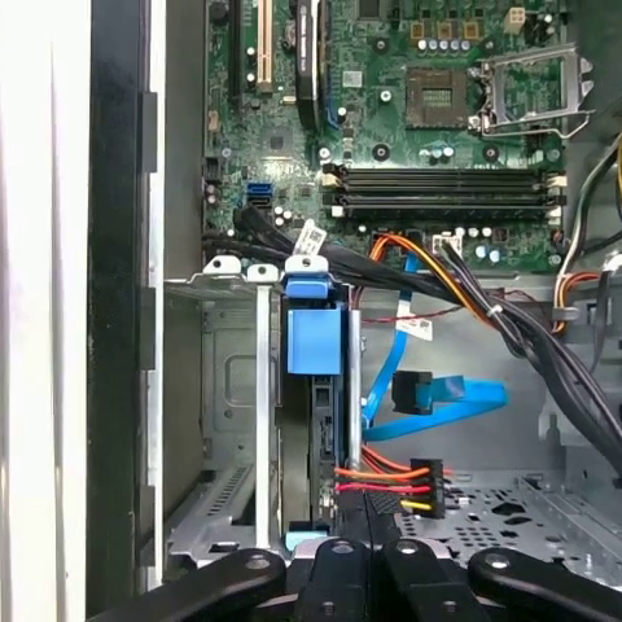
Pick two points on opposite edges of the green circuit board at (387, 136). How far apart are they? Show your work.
True size ~ 23.8 cm
Opposite edges: (206, 136), (555, 136)
Apparent size = 555 - 206 = 349 px
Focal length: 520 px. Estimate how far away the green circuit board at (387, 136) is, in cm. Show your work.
Distance = focal length * true size / apparent size = 520 * 23.8 / 349 = 35.5 cm
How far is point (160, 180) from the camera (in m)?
0.200
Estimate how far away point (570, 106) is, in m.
0.328
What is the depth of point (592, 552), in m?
0.246
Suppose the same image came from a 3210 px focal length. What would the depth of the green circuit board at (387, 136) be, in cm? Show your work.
Distance = focal length * true size / apparent size = 3210 * 23.8 / 349 = 218.9 cm
